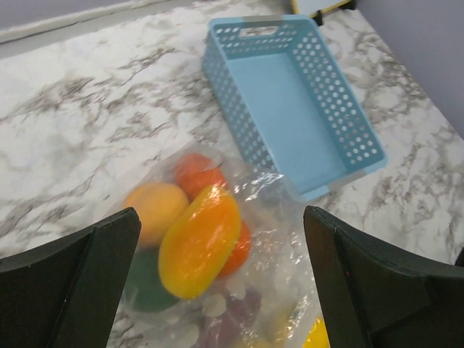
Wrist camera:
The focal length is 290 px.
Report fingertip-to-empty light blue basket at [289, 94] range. ~43.4 centimeters
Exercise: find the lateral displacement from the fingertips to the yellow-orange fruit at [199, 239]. left by 2.6 centimeters
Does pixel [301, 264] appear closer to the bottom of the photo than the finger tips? yes
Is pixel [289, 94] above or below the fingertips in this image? above
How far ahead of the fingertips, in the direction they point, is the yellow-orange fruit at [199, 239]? ~4.8 centimeters
